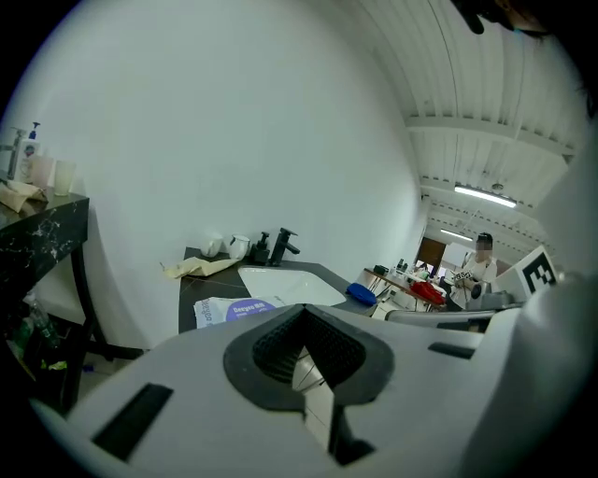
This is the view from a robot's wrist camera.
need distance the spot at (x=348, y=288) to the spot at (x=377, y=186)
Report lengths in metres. 1.083m.
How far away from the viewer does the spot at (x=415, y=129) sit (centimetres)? 139.7cm.
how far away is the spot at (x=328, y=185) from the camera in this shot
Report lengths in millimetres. 828mm.
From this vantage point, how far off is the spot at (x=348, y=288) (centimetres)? 65.8cm.
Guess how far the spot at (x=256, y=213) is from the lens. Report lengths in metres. 0.606m.
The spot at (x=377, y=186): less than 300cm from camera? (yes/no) Yes.
